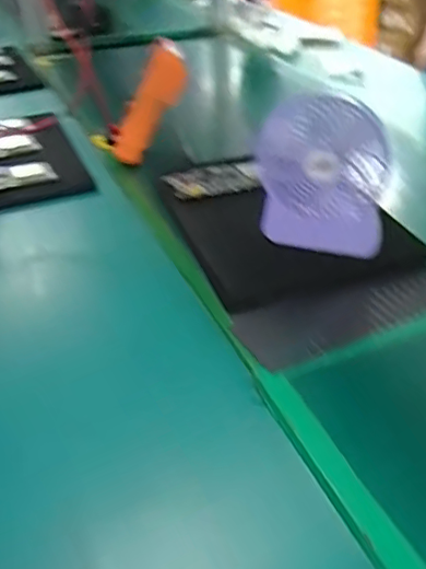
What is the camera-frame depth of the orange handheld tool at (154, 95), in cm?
88.5
